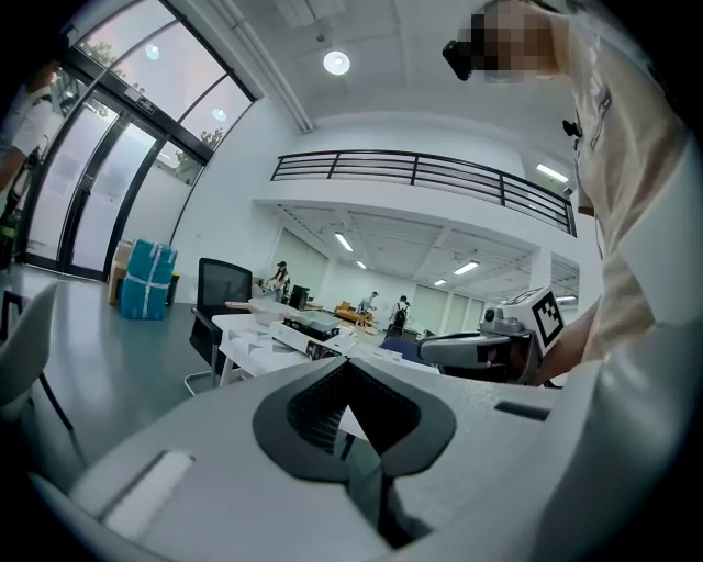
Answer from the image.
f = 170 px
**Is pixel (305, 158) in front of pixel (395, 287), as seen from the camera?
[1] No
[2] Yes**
2

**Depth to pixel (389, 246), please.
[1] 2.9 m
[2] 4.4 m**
2

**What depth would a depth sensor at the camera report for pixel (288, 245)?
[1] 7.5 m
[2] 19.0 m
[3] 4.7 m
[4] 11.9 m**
3

